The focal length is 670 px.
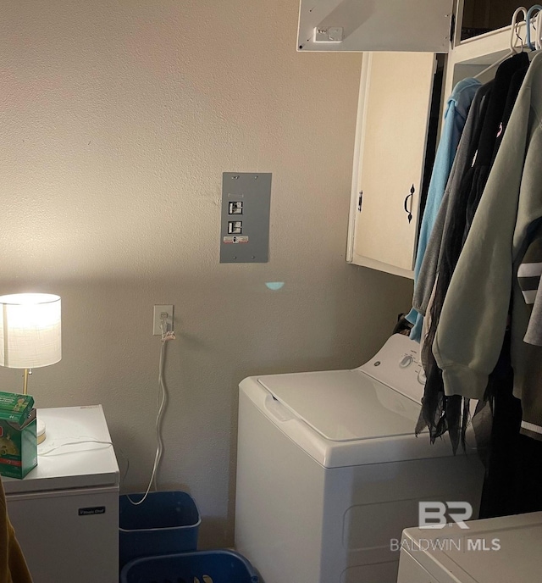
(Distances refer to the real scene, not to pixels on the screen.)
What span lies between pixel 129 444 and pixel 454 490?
1086 millimetres

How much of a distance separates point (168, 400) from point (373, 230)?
907mm

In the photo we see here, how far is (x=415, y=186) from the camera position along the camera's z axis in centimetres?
192

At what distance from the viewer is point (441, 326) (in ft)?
4.63

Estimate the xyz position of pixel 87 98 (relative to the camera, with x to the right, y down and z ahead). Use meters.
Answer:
(-0.57, -0.60, 2.08)

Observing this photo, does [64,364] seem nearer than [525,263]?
No

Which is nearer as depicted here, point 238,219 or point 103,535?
point 103,535

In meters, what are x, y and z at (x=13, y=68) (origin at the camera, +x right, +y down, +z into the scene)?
(-0.76, -0.66, 2.00)

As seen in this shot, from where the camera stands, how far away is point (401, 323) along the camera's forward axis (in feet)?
7.73

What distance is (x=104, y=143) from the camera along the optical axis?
2121mm

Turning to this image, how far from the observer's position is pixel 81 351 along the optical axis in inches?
86.4

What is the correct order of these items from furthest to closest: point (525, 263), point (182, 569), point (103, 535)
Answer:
point (182, 569) → point (103, 535) → point (525, 263)

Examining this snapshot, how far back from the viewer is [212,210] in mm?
2273

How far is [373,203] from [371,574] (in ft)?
3.72

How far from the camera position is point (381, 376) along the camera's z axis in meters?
2.26

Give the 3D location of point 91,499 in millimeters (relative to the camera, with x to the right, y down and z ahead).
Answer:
(-465, 540, 1744)

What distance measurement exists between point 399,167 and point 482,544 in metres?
1.12

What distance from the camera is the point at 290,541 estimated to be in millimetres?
1834

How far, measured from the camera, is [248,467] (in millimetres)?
2184

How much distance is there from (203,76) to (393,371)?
1.14 meters

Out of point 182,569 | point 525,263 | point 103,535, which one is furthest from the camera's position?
point 182,569

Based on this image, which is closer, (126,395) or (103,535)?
(103,535)

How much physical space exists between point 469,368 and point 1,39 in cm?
161
